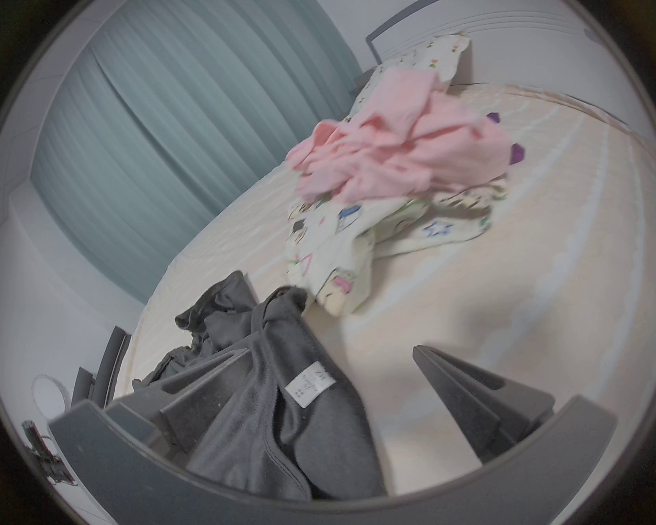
Question: Depth reading at point 388,367? Spell it out.
Answer: ten centimetres

Question: Compared with point 337,413, is point 235,310 farther from the camera?
Answer: yes

Question: What's the camera depth reading for point 250,119? Spell it out.
Answer: ninety-eight centimetres

Question: Is the separation between point 489,295 and the camera under 4 centimetres?
Answer: no

